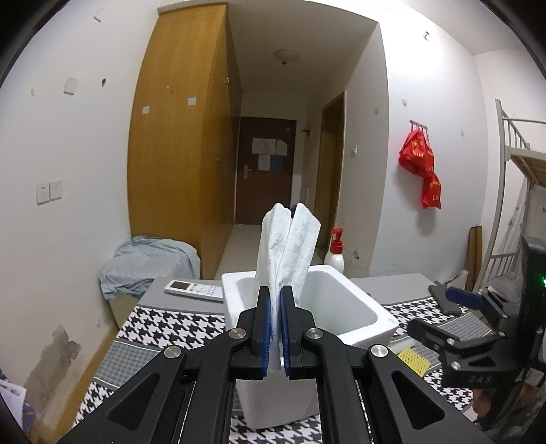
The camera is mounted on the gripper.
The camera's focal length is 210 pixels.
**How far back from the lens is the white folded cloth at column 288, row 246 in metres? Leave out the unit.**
0.14

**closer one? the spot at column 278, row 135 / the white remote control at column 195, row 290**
white remote control at column 195, row 290

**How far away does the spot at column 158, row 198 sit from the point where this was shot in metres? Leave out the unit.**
1.30

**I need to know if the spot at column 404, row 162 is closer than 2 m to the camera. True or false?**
true

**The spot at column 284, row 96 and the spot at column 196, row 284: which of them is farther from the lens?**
spot at column 284, row 96

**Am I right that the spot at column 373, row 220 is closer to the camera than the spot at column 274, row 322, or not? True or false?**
false

